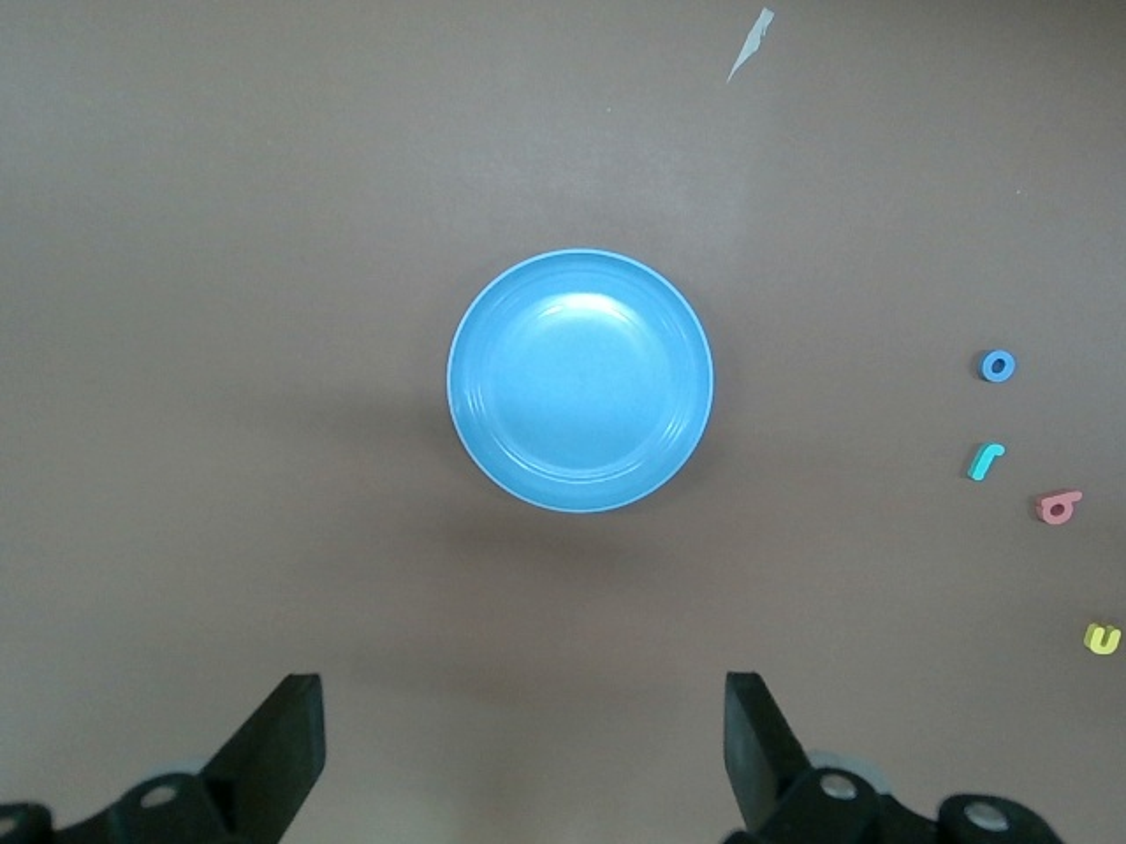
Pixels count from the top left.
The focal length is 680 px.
### Let's figure out how wide the blue plate is. I need it in cm.
19.7cm

